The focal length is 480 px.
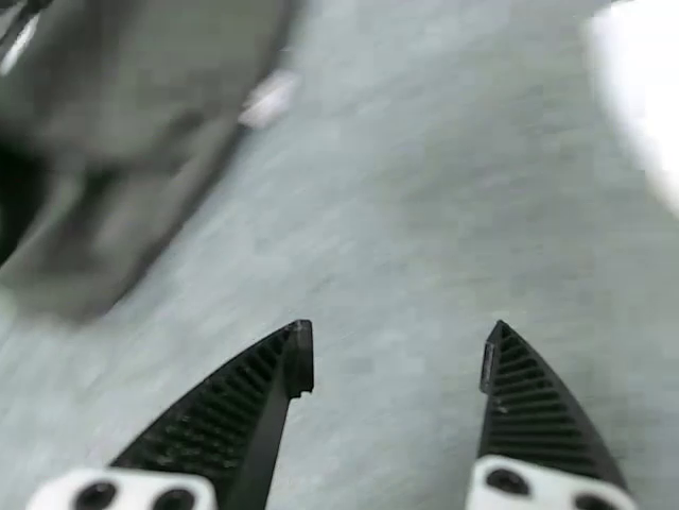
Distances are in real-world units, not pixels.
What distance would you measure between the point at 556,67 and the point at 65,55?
0.216m

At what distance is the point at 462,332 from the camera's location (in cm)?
21.2

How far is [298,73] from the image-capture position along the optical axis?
216 mm

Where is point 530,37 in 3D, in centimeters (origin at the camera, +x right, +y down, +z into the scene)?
(9.0, -9.4, 21.4)

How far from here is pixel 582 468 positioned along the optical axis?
0.078 metres

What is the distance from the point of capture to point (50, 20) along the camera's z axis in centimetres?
21.1

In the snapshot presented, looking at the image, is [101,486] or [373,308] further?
[373,308]

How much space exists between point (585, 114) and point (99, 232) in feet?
0.728

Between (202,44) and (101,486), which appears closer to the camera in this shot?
(101,486)

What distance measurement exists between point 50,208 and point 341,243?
132 millimetres

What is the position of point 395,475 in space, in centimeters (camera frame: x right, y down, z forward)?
(3.0, 9.8, 21.1)

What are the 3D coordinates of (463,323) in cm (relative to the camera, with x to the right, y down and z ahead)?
(6.0, 3.2, 21.2)

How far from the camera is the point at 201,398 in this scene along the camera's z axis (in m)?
0.098

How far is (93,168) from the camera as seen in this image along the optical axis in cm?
21.8

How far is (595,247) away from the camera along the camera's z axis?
0.211 metres

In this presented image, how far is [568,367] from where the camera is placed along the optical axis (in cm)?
21.1

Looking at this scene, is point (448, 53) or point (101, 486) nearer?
point (101, 486)

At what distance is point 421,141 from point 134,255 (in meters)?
0.138

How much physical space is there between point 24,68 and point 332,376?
18.9 centimetres

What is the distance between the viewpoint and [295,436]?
0.696ft

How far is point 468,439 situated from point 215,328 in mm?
121
